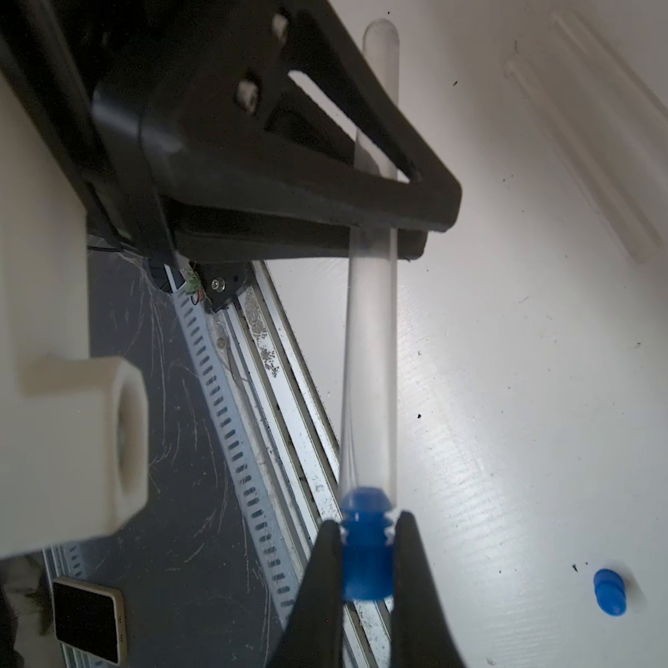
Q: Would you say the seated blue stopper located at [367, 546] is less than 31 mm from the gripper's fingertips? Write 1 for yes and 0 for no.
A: 1
